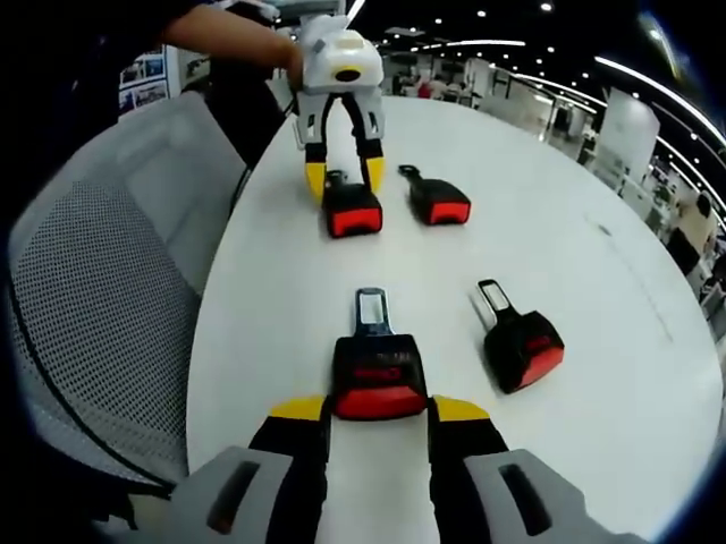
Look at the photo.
- point column 529, row 323 compared to point column 554, row 287, nearer: point column 529, row 323
- point column 422, row 86 depth estimate: 341.1 centimetres
- nearer of point column 396, row 432 and point column 429, row 161: point column 396, row 432
- point column 351, row 172 z distance from camera: 35.0 centimetres
